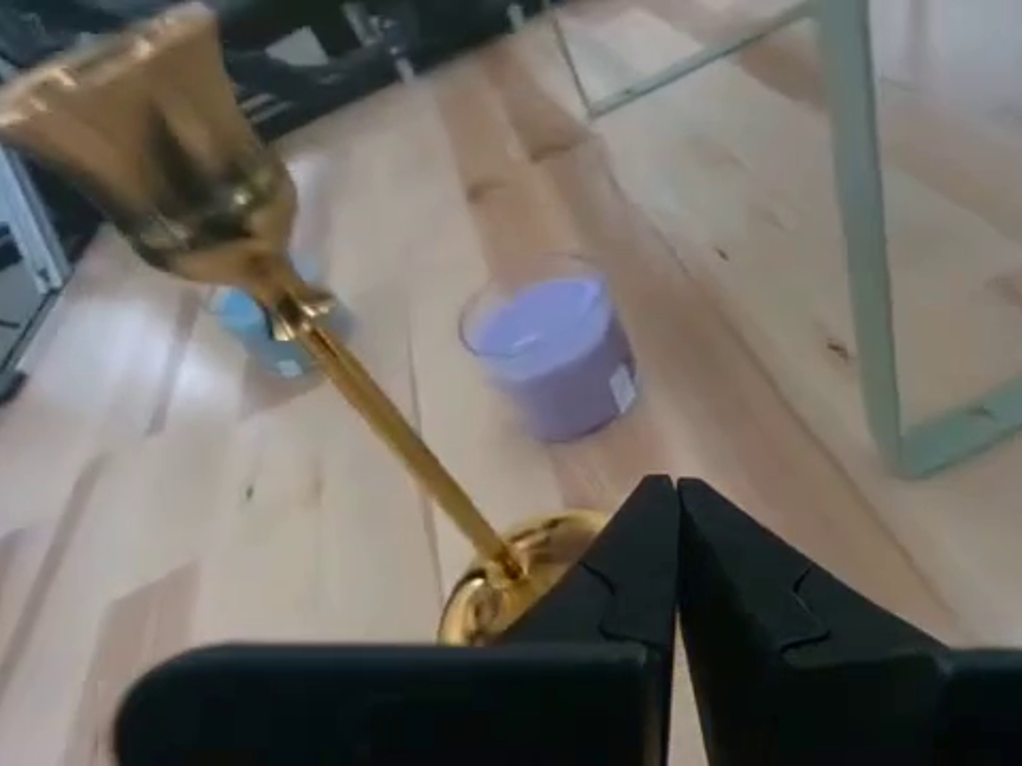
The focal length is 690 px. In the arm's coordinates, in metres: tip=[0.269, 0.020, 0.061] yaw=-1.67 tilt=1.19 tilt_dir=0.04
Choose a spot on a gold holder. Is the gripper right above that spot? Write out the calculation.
Gold holder: pixel (120, 113)
Spot straight below the gripper: (768, 691)
Offset right in the picture ≈ -0.051 m
Offset up in the picture ≈ 0.020 m
Picture right, in the arm's axes = (cos(yaw), sin(yaw)) = (cos(-1.67), sin(-1.67)) = (-0.099, -0.995)
Picture up, in the arm's axes = (-sin(yaw), cos(yaw)) = (0.995, -0.099)
Move = offset right · picture right + offset up · picture up = -0.051 · (-0.099, -0.995) + 0.020 · (0.995, -0.099) = (0.025, 0.049) m
Target = tip + move = (0.269, 0.020) + (0.025, 0.049) = (0.294, 0.069) m
Distance to move = √(0.025² + 0.049²) = 0.055 m
Lined up (within 0.02 m)? 0.055 ≥ 0.02, so no
